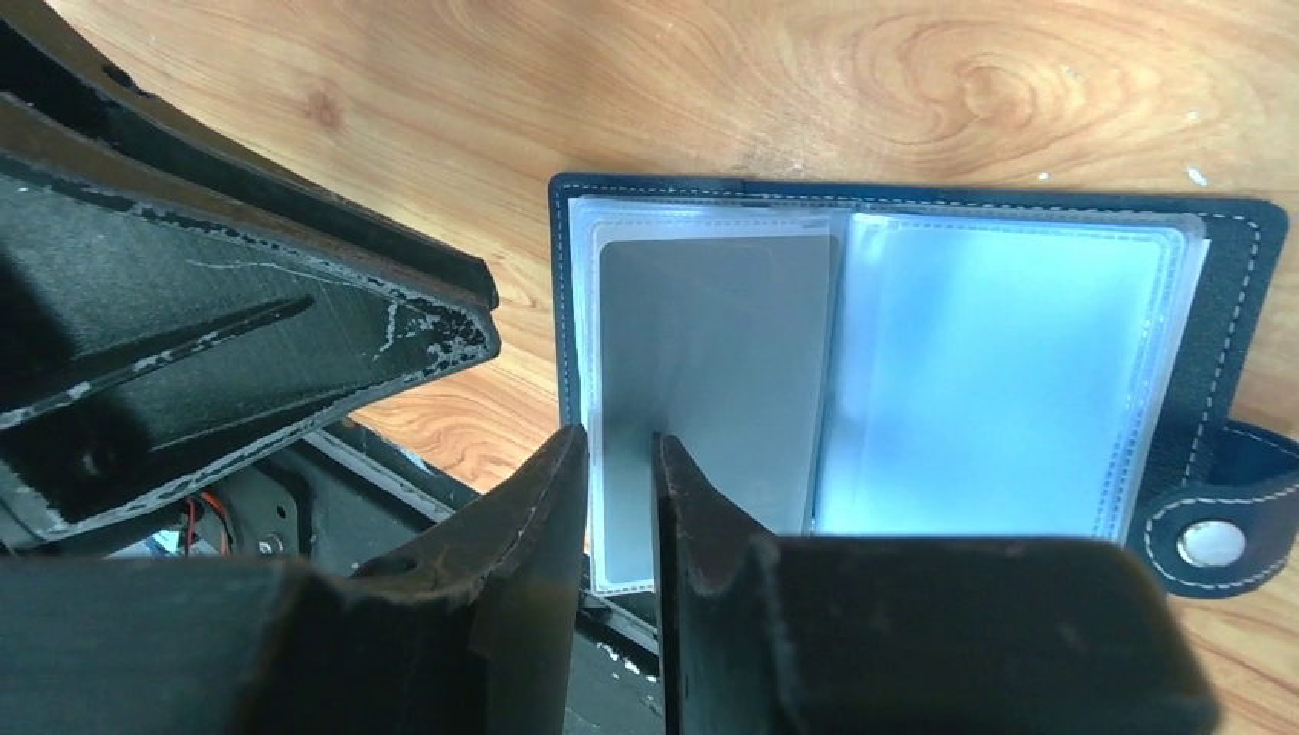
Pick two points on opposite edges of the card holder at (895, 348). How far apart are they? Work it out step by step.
Actual size: about 16.0 cm
Edges: (560, 384), (1233, 385)
Size in pixels = sqrt((1233 - 560)^2 + (385 - 384)^2) = 673 px
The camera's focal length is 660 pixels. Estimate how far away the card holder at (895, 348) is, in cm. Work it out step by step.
Depth = focal length * actual size / size in pixels = 660 * 16.0 / 673 = 15.7 cm
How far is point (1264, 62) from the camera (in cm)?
11.4
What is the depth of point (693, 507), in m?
0.10
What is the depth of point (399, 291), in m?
0.12
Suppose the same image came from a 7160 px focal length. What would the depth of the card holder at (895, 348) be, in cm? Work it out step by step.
Depth = focal length * actual size / size in pixels = 7160 * 16.0 / 673 = 170.2 cm
